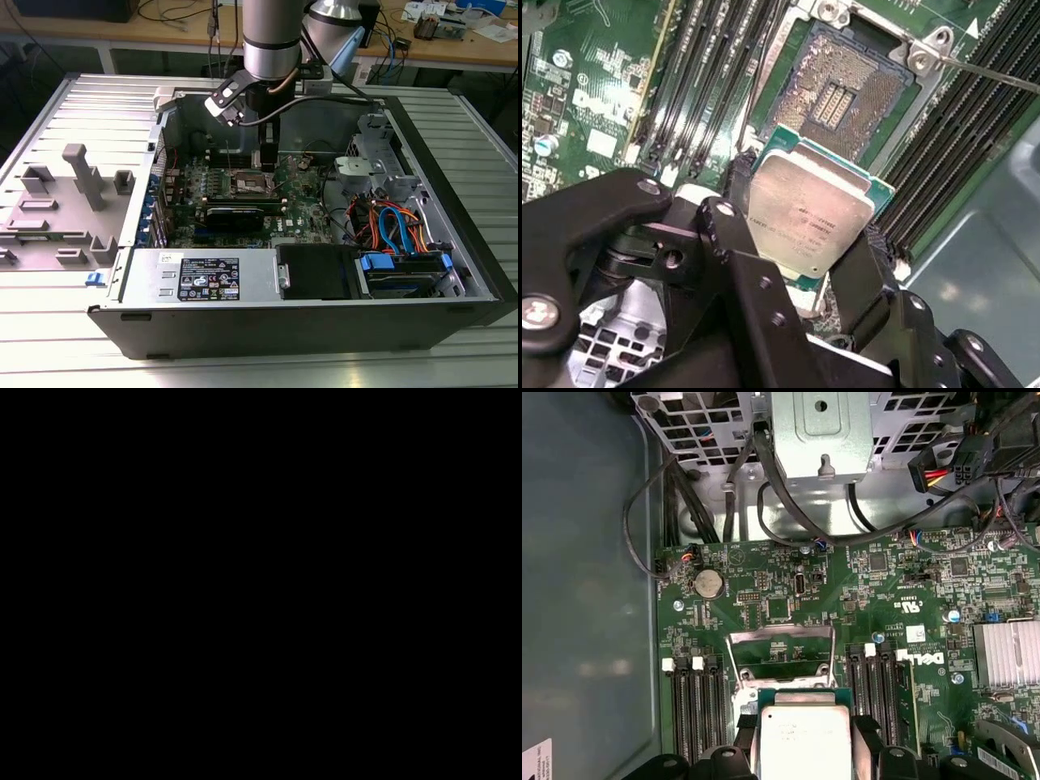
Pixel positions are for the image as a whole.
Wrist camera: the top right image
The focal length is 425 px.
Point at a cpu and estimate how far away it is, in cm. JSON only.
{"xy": [813, 204], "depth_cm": 14.6}
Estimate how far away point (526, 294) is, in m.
0.06
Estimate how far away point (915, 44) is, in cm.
18.1
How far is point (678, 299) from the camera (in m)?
0.11
